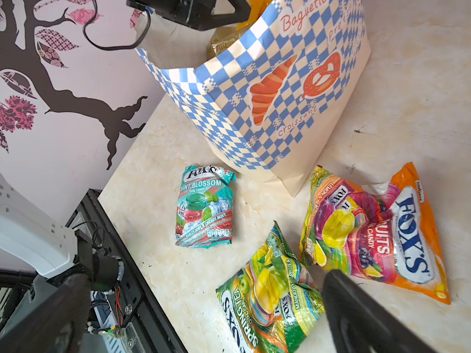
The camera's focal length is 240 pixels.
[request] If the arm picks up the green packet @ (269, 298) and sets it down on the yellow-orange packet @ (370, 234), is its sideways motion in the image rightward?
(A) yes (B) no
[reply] A
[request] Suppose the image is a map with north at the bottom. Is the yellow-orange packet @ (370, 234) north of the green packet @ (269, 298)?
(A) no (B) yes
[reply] A
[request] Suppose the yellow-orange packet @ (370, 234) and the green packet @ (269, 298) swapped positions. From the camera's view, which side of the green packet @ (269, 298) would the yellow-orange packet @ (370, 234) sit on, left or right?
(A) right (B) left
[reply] B
